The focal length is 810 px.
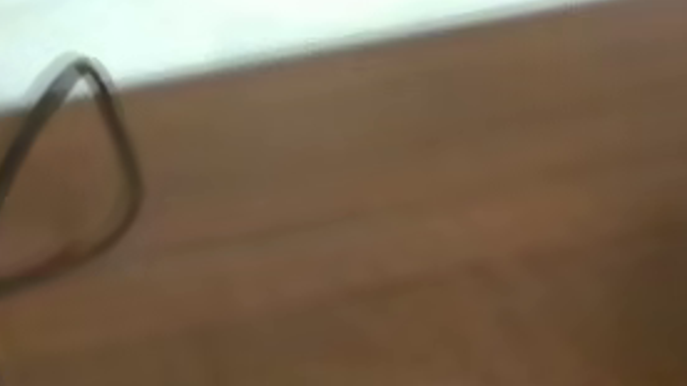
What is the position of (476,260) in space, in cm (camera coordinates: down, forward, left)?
(3.3, 42.7, -6.3)

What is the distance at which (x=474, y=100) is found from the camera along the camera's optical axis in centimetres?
48.1

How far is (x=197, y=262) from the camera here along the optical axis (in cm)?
40.3

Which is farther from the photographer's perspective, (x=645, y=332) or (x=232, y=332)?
(x=645, y=332)

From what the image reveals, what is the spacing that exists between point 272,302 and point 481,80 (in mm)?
187

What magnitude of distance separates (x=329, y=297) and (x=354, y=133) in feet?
0.331

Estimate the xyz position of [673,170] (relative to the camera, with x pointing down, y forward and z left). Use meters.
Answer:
(-0.012, 0.472, -0.169)

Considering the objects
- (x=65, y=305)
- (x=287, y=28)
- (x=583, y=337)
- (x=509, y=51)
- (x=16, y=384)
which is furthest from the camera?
(x=509, y=51)

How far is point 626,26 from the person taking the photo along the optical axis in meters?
0.526

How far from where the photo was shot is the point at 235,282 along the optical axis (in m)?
0.400

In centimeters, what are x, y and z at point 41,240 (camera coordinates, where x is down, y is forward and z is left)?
(2.5, 39.7, 15.5)

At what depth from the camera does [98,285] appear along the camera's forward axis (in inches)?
15.29

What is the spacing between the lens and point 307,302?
400 millimetres

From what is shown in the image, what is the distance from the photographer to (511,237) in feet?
1.429

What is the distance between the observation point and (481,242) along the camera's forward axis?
0.432 meters

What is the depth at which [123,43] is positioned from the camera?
1.406ft

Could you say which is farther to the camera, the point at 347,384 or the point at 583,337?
the point at 583,337

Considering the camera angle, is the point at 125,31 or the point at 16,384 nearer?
the point at 16,384

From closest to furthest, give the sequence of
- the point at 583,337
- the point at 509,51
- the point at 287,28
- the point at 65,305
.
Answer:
the point at 65,305 < the point at 583,337 < the point at 287,28 < the point at 509,51

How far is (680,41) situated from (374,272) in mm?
247

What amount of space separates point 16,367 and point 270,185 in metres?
0.160

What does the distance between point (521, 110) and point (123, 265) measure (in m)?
0.238

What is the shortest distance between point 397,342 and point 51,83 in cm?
23.2
